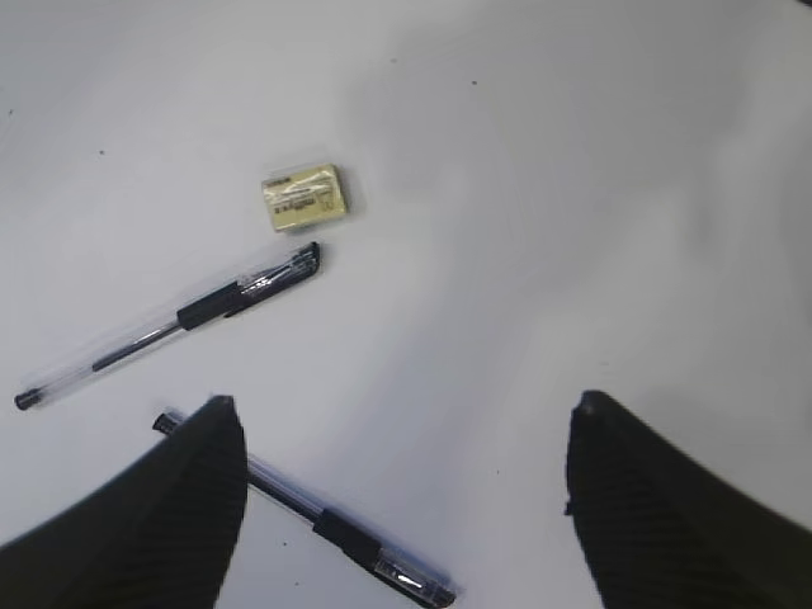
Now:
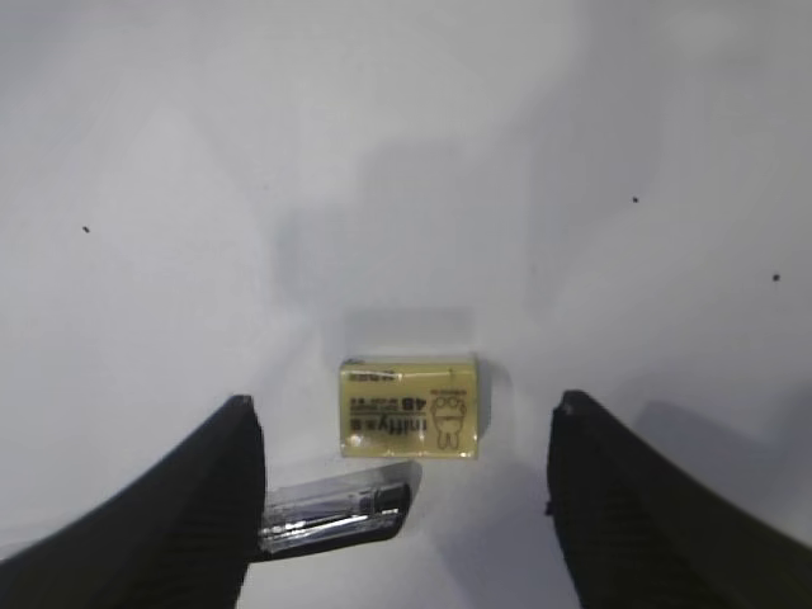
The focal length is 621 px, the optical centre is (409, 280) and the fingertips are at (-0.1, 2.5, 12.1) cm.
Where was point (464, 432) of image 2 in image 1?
[335, 199]
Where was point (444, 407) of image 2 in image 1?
[321, 188]
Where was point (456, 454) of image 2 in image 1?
[333, 211]
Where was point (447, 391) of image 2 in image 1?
[320, 179]
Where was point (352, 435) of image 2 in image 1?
[276, 217]
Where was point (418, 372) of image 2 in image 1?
[302, 175]
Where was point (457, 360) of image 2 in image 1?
[322, 164]
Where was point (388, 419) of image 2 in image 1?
[293, 202]
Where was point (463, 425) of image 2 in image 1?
[333, 195]
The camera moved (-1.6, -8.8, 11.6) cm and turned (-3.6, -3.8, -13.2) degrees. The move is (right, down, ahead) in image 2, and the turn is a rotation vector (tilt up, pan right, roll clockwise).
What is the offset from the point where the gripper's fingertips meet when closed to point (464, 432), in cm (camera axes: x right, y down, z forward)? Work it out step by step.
Match in image 1: (335, 199)
Lens distortion: small
Without the rotation = (335, 199) rotated by (3.6, 3.8, 13.2) degrees = (401, 150)
Disparity in y = 150 - 432 = -282 px
Pixels from centre = 150 - 280 = -130 px
Depth = (focal length · move down - pixels from centre · move ahead) / disparity = (621 · (-8.8) - (-130) · 11.6) / (-282) = (-5464.8 - (-1508)) / (-282) = -3956.8 / (-282) = 14.0 cm
Right of the camera = (x - centre x) · depth / focal length = (464 - 409) · 14.0 / 621 = 1.2 cm
Down from the camera = (y - centre y) · depth / focal length = (432 - 280) · 14.0 / 621 = 3.4 cm
Offset = (right, down, depth) - fingertips = (1.2, 3.4, 14.0) - (-0.1, 2.5, 12.1) = (1.3, 0.9, 1.9) cm
Between the fingers? maybe
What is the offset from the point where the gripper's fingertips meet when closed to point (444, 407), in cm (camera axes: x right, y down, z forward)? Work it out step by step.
Match in image 1: (321, 188)
Lens distortion: small
Without the rotation = (321, 188) rotated by (3.6, 3.8, 13.2) degrees = (389, 136)
Disparity in y = 136 - 407 = -271 px
Pixels from centre = 136 - 280 = -144 px
Depth = (focal length · move down - pixels from centre · move ahead) / disparity = (621 · (-8.8) - (-144) · 11.6) / (-271) = (-5464.8 - (-1670.4)) / (-271) = -3794.4 / (-271) = 14.0 cm
Right of the camera = (x - centre x) · depth / focal length = (444 - 409) · 14.0 / 621 = 0.8 cm
Down from the camera = (y - centre y) · depth / focal length = (407 - 280) · 14.0 / 621 = 2.9 cm
Offset = (right, down, depth) - fingertips = (0.8, 2.9, 14.0) - (-0.1, 2.5, 12.1) = (0.9, 0.4, 1.9) cm
Between the fingers? no
